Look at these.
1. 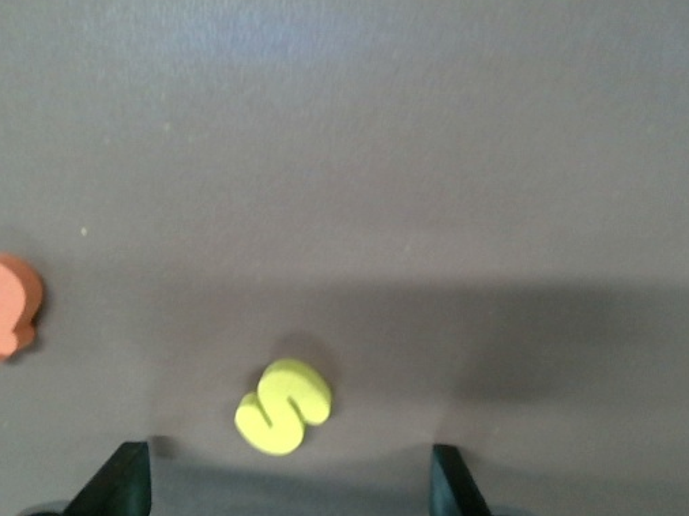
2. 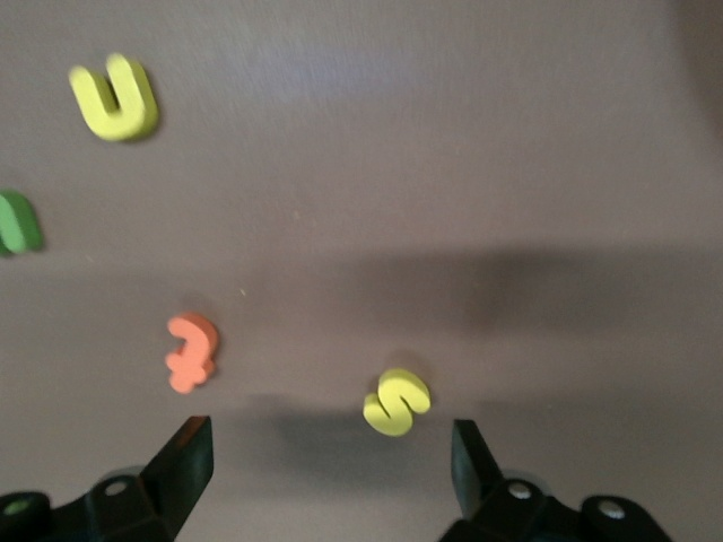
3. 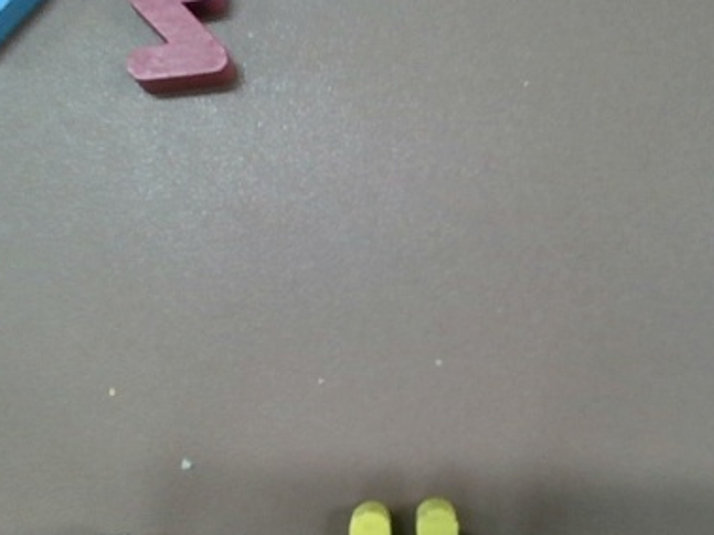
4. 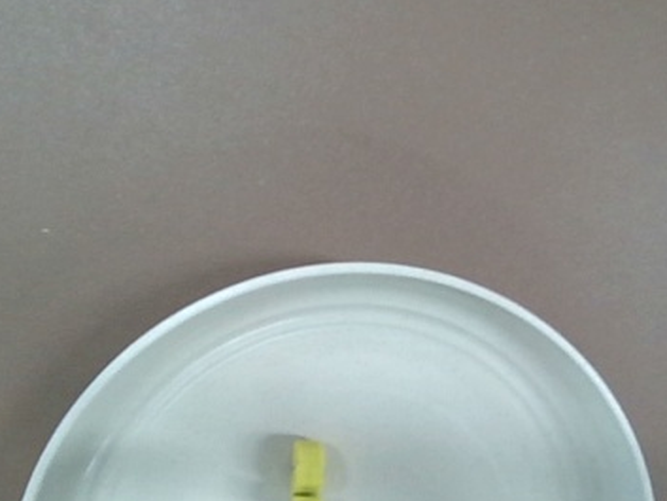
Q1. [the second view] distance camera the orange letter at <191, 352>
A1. The camera is 16.9 centimetres from the orange letter at <191, 352>.

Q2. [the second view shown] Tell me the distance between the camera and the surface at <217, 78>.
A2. Looks like 15.1 centimetres.

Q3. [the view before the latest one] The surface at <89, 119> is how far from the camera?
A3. The camera is 17.2 centimetres from the surface at <89, 119>.

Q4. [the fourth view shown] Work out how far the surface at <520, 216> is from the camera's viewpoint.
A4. About 24.2 centimetres.

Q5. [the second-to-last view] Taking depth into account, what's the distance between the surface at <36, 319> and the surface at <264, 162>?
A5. Roughly 6.4 centimetres.

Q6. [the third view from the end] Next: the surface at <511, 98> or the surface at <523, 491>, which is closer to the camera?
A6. Should be the surface at <523, 491>.

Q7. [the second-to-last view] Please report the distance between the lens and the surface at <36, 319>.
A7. About 16.8 centimetres from the camera.

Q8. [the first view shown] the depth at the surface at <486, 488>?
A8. Close to 14.7 centimetres.

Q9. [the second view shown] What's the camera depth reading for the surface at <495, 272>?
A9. 15.6 centimetres from the camera.

